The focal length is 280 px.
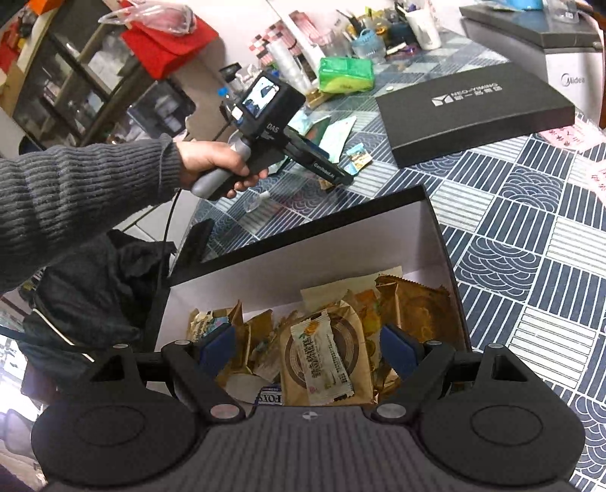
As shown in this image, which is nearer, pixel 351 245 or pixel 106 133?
pixel 351 245

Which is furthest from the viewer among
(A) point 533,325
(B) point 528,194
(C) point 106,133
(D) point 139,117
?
(C) point 106,133

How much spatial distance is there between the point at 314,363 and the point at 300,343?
0.020m

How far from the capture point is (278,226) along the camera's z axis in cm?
46.4

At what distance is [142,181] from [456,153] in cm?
42.2

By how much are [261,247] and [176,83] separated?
37.09 inches

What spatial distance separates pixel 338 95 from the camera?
0.666 m

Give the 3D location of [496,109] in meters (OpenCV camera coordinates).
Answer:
(0.274, -0.221, 0.306)

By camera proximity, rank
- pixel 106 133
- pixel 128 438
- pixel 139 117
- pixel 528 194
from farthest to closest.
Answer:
pixel 106 133 > pixel 139 117 > pixel 528 194 > pixel 128 438

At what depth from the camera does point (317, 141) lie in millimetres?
537

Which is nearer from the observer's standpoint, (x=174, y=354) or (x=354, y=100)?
(x=174, y=354)

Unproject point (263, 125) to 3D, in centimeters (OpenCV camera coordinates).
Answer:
(-5.1, -14.8, 28.2)

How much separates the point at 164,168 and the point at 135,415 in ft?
1.071

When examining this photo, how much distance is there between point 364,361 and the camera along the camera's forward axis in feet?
0.594

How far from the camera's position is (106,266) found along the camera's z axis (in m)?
0.568

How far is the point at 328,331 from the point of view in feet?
0.654

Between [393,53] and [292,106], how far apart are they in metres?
0.669

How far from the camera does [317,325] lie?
20.5cm

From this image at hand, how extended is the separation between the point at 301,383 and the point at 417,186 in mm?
171

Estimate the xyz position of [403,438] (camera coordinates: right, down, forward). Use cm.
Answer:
(1.9, 3.6, 4.8)

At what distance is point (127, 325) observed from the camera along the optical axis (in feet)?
1.830

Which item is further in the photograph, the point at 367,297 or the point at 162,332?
the point at 162,332

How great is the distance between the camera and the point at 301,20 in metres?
0.757
